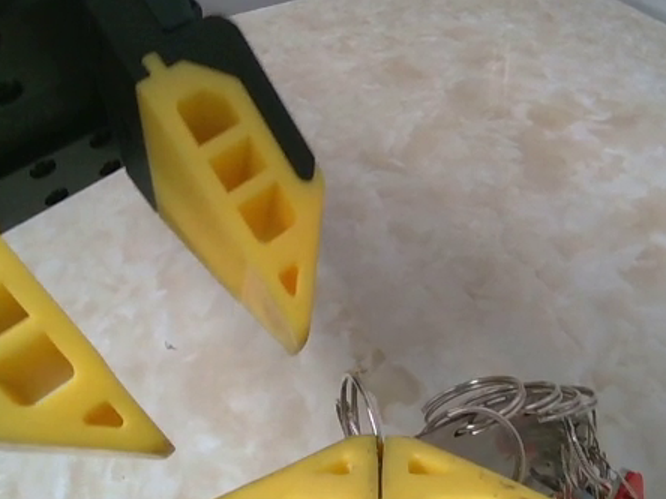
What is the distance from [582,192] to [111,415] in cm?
36.4

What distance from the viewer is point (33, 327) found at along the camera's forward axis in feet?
0.346

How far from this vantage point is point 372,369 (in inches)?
12.50

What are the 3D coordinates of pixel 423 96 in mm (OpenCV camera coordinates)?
(80, -133, 509)

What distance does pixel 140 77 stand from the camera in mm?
118

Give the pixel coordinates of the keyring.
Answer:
(509,412)

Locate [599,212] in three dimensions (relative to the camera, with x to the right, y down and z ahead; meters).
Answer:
(0.179, -0.025, 0.382)

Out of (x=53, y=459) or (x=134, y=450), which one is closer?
(x=134, y=450)

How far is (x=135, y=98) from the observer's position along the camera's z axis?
0.123 metres

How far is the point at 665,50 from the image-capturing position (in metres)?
0.524

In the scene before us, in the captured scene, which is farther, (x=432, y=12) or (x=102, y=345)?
(x=432, y=12)

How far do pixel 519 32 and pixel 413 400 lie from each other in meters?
0.432

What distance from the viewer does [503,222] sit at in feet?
1.266

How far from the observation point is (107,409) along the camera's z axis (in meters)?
0.110

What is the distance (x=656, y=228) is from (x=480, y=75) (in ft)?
0.745

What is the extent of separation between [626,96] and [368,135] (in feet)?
0.724

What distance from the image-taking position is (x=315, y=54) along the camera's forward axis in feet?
1.921

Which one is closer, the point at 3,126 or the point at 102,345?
the point at 3,126
